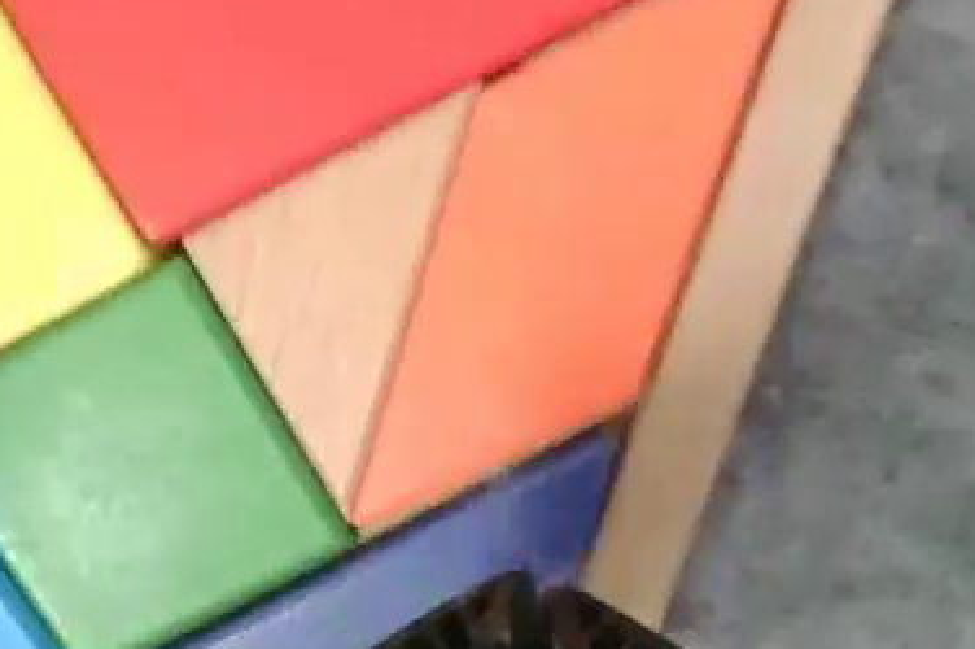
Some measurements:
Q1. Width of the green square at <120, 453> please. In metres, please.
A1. About 0.036m.

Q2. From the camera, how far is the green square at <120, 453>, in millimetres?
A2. About 128mm.

